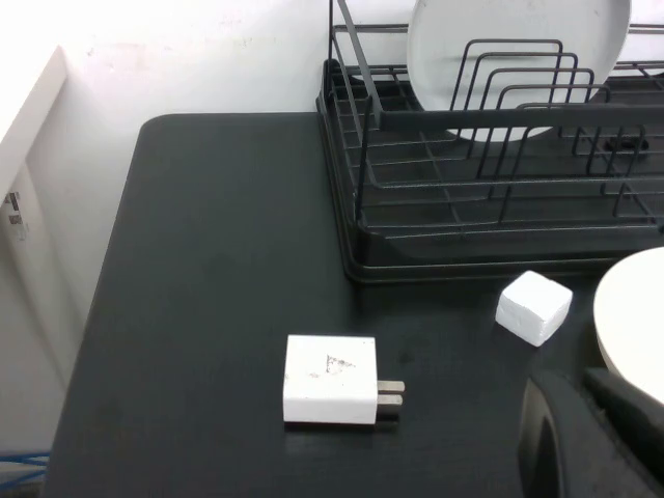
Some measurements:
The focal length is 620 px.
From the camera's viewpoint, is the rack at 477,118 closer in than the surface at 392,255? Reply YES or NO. YES
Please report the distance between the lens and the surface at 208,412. Maybe 37.1 centimeters.
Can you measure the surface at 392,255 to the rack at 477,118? Just about 12.0 centimeters.
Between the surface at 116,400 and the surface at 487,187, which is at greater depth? Farther: the surface at 487,187
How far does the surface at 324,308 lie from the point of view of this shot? Approximately 44.2 centimeters.
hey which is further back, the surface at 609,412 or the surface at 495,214 the surface at 495,214
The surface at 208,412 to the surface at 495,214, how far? Straight line: 28.6 centimeters.
